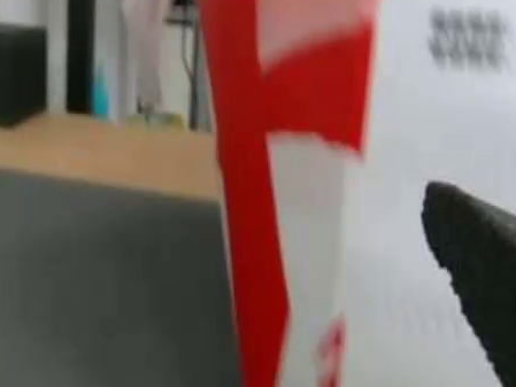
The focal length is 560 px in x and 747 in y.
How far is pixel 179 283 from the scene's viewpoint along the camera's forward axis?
1.542 ft

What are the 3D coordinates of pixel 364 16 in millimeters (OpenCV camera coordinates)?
(34, -45, 198)

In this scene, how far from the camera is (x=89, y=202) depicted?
0.58m

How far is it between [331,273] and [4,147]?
606 millimetres

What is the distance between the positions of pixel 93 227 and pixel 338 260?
368mm

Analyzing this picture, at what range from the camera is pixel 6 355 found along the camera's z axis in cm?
34.0

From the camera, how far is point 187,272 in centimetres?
48.7

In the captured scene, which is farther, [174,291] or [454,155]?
[174,291]

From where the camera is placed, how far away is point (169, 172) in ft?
2.29

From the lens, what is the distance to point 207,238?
552 millimetres

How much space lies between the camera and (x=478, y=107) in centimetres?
20.4

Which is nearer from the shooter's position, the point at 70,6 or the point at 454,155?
the point at 454,155

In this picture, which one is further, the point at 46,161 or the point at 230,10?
the point at 46,161

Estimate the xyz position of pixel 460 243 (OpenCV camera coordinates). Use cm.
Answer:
(4.1, 0.8, 12.7)

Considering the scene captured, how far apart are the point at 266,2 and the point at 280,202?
0.06 metres

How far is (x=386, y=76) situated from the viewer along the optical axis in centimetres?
20.1

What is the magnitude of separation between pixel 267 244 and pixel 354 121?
5.3 cm
